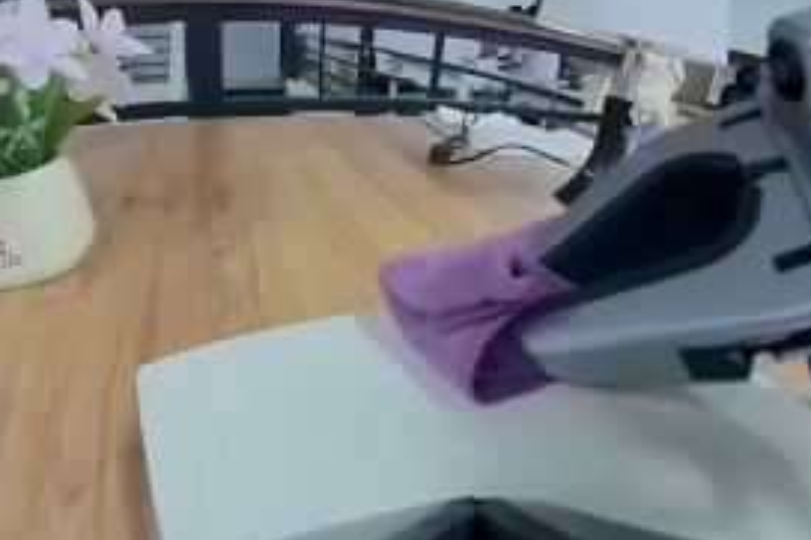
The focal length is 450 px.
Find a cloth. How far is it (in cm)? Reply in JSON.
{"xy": [457, 302], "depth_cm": 15.4}
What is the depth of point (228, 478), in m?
0.113
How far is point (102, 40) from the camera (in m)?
0.249
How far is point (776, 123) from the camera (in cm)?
12.2
